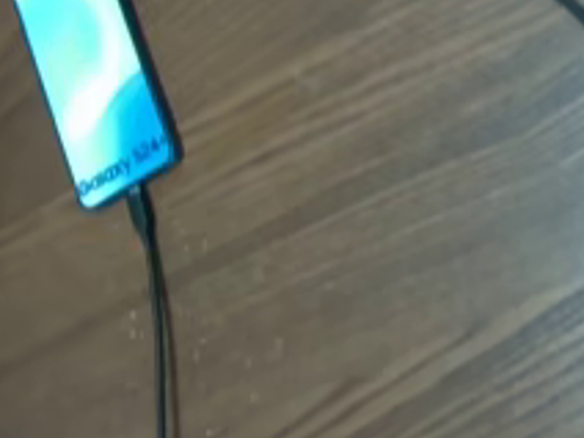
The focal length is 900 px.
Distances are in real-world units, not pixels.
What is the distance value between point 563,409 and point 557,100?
0.143 m

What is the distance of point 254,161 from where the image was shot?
1.611ft

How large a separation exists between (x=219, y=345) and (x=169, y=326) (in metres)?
0.035

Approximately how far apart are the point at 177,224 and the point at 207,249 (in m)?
0.025

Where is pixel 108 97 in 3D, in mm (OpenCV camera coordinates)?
(-101, -70, 534)

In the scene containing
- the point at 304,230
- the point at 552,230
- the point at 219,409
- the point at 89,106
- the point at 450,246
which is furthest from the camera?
the point at 89,106

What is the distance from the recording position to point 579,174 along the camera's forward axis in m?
0.393

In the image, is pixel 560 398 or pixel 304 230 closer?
pixel 560 398

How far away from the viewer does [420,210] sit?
0.438m

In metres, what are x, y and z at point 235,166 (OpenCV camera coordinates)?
(-0.028, -0.029, 0.498)

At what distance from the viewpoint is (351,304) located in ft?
1.511

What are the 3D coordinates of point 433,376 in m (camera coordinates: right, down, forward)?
(0.070, 0.077, 0.437)

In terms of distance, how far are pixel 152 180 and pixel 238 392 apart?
0.129 metres

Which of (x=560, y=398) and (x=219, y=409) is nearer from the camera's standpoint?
(x=560, y=398)

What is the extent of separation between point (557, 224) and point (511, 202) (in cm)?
2.5

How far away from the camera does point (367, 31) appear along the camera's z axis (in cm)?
45.0

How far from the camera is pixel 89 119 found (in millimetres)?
543

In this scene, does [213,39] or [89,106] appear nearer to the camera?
[213,39]

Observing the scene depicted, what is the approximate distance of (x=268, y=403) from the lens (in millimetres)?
490

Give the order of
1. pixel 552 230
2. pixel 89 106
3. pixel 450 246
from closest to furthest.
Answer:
pixel 552 230 → pixel 450 246 → pixel 89 106

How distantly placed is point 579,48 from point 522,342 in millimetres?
140

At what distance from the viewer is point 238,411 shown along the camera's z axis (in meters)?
0.501

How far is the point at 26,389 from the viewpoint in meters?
0.588
